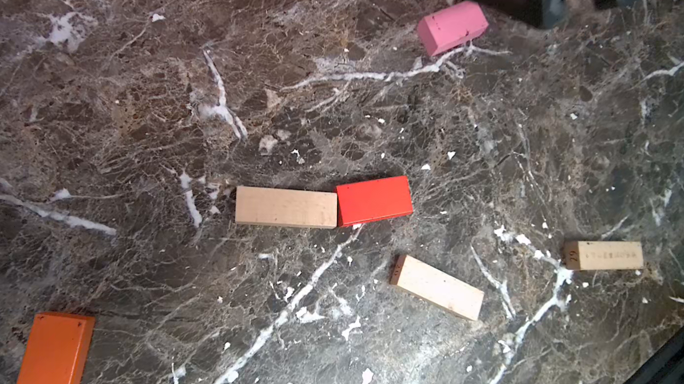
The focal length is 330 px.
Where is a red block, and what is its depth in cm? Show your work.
Position in the image: (373, 200)
Edge pixels: (369, 180), (376, 221)
Size in pixels = √((376 - 369)² + (221 - 180)²) = 42 px
Actual size ≈ 3.1 cm
Distance = focal length × actual size / size in pixels = 330 × 3.1 / 42 = 24.4 cm
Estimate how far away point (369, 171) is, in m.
0.281
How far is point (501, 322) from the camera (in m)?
0.292
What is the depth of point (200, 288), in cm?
24.1
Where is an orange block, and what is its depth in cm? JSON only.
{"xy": [51, 370], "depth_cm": 20.2}
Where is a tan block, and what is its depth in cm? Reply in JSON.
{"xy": [286, 207], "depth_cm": 24.7}
